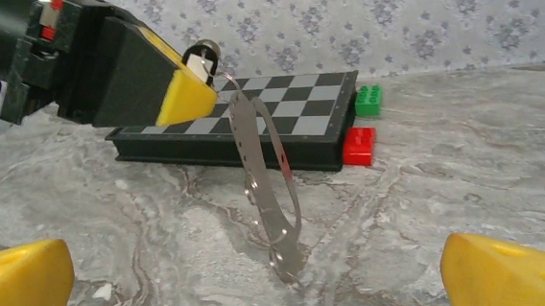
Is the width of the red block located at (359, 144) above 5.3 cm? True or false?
False.
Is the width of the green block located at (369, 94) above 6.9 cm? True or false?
False.
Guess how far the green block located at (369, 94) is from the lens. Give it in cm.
53 cm.
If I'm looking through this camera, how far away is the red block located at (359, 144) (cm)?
44 cm.
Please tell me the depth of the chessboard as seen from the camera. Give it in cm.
49 cm.
